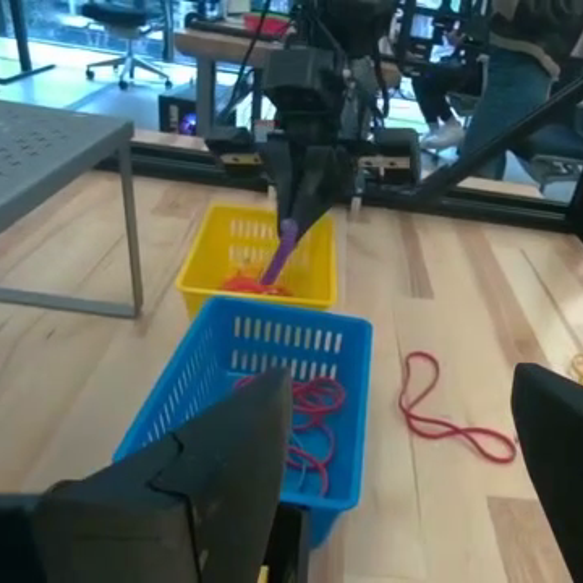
In this photo, would you say the yellow basket near (237, 240) is down or up from the blue basket near (251, 337)?
A. up
B. down
-> A. up
Would the gripper's fingertips be past the yellow basket near (237, 240) after a 100 cm push forward?
A. Yes
B. No
-> A. Yes
If we drive the gripper forward 42 cm, do the fingertips go past the point where they'd be even with the blue basket near (251, 337)?
A. Yes
B. No
-> A. Yes
The blue basket near (251, 337) fixed: must the gripper move left to align with it?
A. No
B. Yes
-> B. Yes
